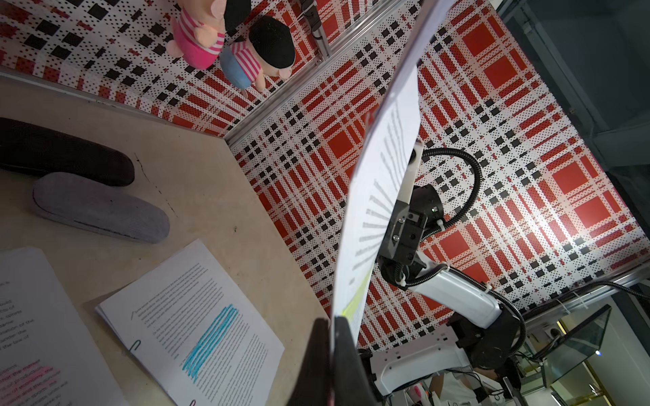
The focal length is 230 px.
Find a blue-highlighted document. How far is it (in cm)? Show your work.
Location: (196, 316)
Edges: (153, 377), (249, 300)
Apparent span = sqrt((249 - 153)**2 + (377 - 300)**2) = 123 px
Real span ~ 20.8 cm
Depth = focal length * real span / apparent span = 230 * 20.8 / 123 = 38.9 cm
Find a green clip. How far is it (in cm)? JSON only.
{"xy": [134, 346], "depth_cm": 29.8}
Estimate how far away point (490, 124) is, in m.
0.70
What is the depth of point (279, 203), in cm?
87.8
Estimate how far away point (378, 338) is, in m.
0.83
